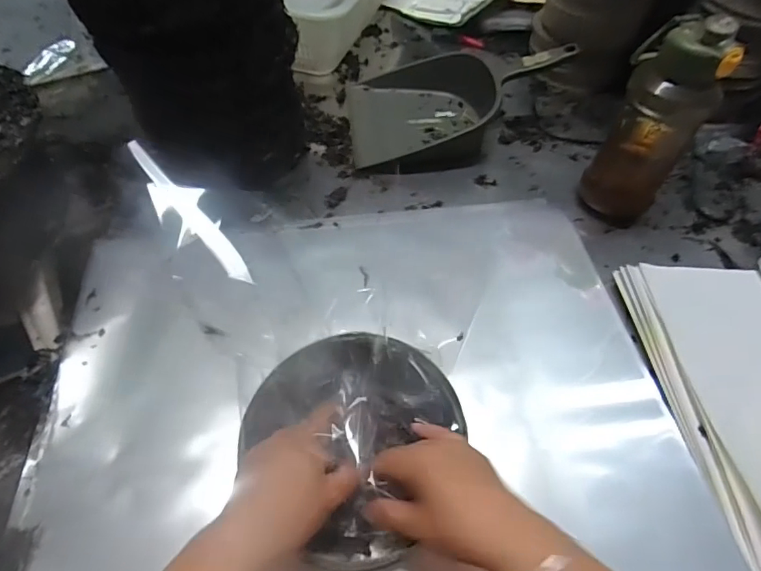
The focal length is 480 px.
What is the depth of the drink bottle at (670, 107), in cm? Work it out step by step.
Edges: (717, 13), (609, 223)
True size: about 28.9 cm
Size in pixels = sqrt((717 - 609)^2 + (223 - 13)^2) = 236 px
Depth = focal length * true size / size in pixels = 480 * 28.9 / 236 = 58.8 cm
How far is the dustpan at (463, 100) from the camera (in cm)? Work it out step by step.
Edges: (348, 86), (564, 62)
True size: about 34.1 cm
Size in pixels = sqrt((564 - 348)^2 + (86 - 62)^2) = 217 px
Depth = focal length * true size / size in pixels = 480 * 34.1 / 217 = 75.4 cm
